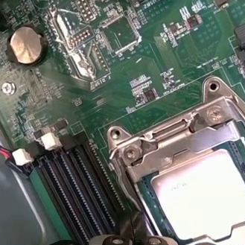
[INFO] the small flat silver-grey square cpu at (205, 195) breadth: 0.043 m
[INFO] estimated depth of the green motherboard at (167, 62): 0.148 m
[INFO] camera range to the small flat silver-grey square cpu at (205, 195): 0.148 m
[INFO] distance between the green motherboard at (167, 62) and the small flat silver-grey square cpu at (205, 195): 0.070 m
